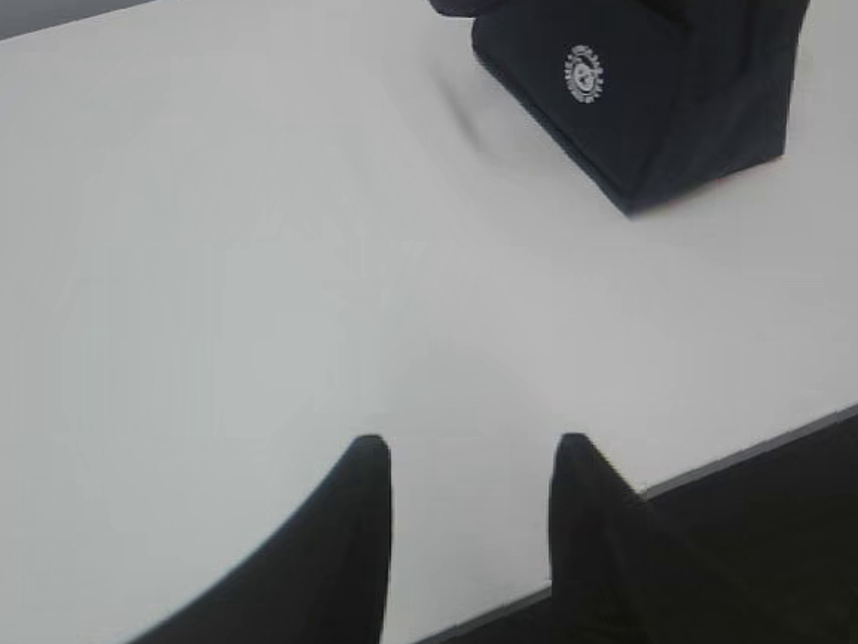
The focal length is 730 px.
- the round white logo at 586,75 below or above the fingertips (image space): Above.
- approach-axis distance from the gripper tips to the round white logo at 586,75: 36.5 cm.
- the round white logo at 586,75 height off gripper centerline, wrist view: 4.0 cm up.
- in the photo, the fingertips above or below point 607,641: Above.
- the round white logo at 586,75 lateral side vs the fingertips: Right.
